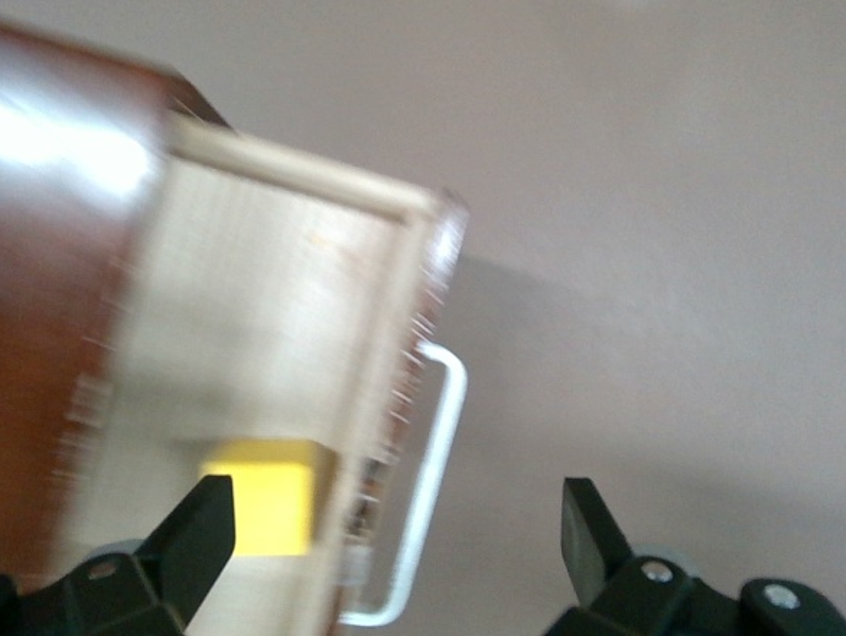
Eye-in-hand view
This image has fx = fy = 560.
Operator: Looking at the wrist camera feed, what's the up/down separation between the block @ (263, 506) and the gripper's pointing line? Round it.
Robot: Relative to where the jaws point in the wrist view, the block @ (263, 506) is 0.06 meters down.
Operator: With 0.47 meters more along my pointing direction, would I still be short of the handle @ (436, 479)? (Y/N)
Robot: N
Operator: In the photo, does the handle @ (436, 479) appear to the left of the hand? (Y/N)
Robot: N
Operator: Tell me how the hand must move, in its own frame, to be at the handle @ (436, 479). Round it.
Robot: In gripper coordinates, the offset from the fingertips to the handle @ (436, 479) is 0.01 meters right, 0.12 meters down and 0.29 meters forward.
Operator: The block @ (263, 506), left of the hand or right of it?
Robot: To center on the block @ (263, 506), the arm must translate left.
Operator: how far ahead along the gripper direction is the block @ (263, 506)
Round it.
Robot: Projected onto the approach axis, the distance from the fingertips to the block @ (263, 506) comes to 0.12 meters.
